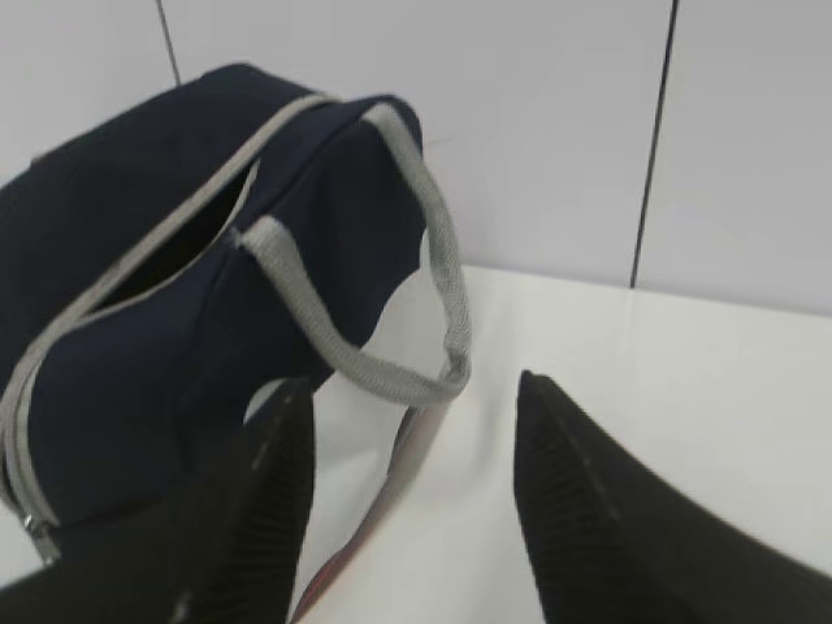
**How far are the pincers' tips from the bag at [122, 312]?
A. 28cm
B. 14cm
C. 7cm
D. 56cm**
B. 14cm

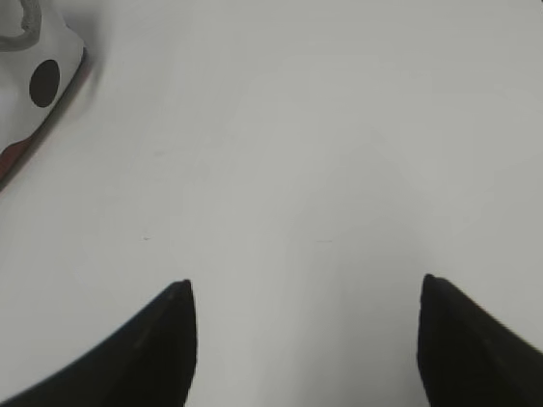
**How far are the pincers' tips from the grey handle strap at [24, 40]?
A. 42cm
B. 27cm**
A. 42cm

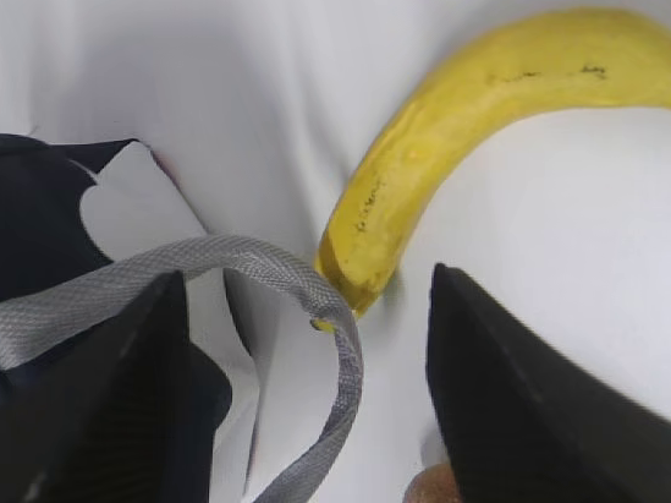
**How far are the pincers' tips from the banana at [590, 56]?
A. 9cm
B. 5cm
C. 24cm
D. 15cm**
D. 15cm

